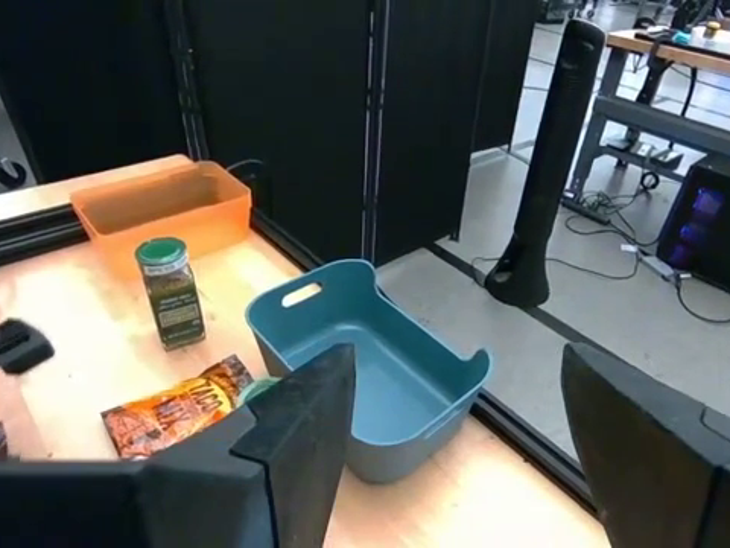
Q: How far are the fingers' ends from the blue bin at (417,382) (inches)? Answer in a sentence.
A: It measures 15.2 inches.
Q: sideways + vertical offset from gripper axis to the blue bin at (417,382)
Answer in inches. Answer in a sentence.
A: It's 0.2 inches left and 8.4 inches down.
